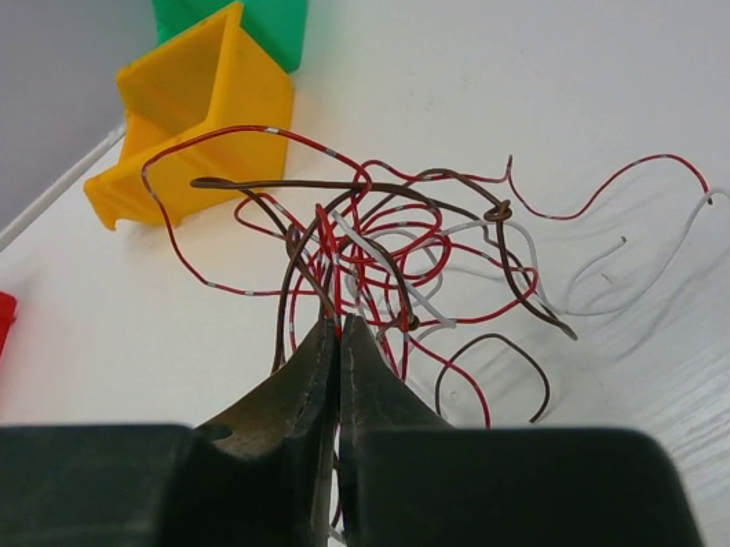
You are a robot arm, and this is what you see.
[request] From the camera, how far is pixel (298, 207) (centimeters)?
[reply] 38.6
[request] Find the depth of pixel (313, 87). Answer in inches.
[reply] 17.2
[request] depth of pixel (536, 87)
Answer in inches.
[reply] 12.6
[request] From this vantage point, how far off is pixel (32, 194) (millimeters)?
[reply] 642
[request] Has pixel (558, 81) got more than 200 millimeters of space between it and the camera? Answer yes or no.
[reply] Yes
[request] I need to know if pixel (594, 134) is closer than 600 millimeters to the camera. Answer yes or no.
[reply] Yes
